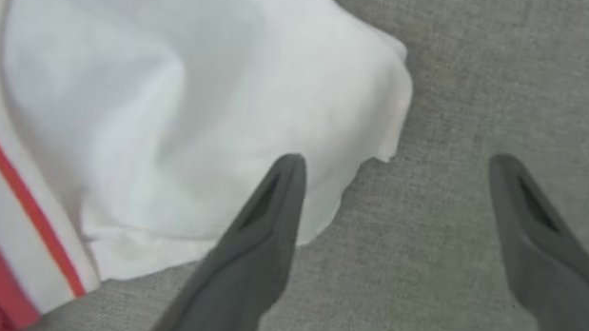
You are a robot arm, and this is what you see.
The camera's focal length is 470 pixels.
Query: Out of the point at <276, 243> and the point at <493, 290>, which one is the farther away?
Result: The point at <493, 290>.
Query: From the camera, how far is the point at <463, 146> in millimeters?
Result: 137 millimeters.
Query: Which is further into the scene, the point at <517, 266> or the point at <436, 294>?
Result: The point at <436, 294>.
